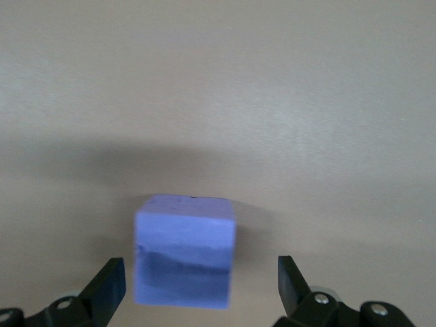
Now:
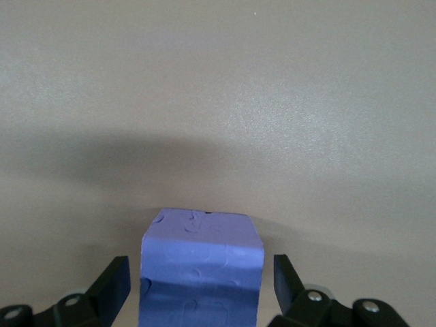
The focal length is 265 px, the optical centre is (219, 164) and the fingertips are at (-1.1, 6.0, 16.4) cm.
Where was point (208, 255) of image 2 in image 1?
[189, 225]
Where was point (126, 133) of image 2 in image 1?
[123, 133]
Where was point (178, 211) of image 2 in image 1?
[168, 196]
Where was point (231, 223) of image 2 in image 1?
[213, 205]
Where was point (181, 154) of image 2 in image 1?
[171, 153]
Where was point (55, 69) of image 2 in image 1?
[61, 77]
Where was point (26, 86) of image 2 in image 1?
[37, 93]
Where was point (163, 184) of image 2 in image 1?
[156, 178]
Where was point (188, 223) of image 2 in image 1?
[175, 204]
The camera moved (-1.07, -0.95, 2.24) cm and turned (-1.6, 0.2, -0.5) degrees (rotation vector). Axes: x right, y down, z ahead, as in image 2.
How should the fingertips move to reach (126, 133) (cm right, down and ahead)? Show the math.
In image 1: (123, 133)
Lens distortion: small
With the camera's turn undone = (123, 133) rotated by (1.6, -0.2, 0.5) degrees = (122, 125)
Shift in y = 125 - 133 = -8 px, too small to triangulate
Estimated depth: about 17.4 cm
Right of the camera = (x - centre x) * depth / focal length = (126 - 219) * 17.4 / 265 = -6.1 cm
Down from the camera = (y - centre y) * depth / focal length = (133 - 164) * 17.4 / 265 = -2.0 cm
From the fingertips = (right, down, depth) - fingertips = (-6.1, -2.0, 17.4) - (-1.1, 6.0, 16.4) = (-5.0, -8.0, 1.0) cm
Is that point where the fingertips would close? no
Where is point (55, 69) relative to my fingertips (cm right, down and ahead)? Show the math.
In image 1: (61, 77)
Lens distortion: small
With the camera's turn undone = (61, 77) rotated by (1.6, -0.2, 0.5) degrees = (59, 67)
Shift in x = 59 - 55 = 4 px, too small to triangulate
Estimated depth: about 16.9 cm
Right of the camera: about -10.6 cm
Down from the camera: about -6.2 cm
From the fingertips = (right, down, depth) - fingertips = (-10.6, -6.2, 16.9) - (-1.1, 6.0, 16.4) = (-9.5, -12.2, 0.5) cm
Is that point where the fingertips would close? no
